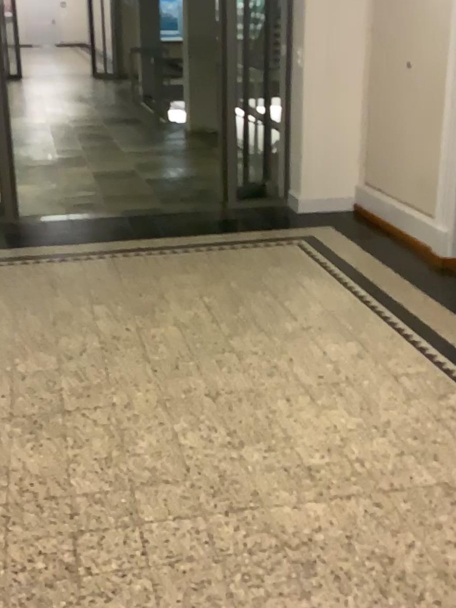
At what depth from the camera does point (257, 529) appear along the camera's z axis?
8.33 feet

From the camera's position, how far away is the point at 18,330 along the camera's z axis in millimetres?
4022

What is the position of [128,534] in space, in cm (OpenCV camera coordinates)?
(-30, 69, 252)

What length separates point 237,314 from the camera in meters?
4.23

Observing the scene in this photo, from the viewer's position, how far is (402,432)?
3103mm

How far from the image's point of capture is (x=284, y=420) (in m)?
3.19

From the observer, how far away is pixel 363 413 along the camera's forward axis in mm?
3249

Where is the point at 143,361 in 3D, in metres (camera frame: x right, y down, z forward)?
(-0.38, 0.26, 3.69)

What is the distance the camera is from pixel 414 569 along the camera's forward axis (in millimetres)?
2369

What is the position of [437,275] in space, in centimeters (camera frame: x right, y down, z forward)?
(119, -16, 472)

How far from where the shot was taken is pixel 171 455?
295cm

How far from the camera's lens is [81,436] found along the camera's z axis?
3068 millimetres
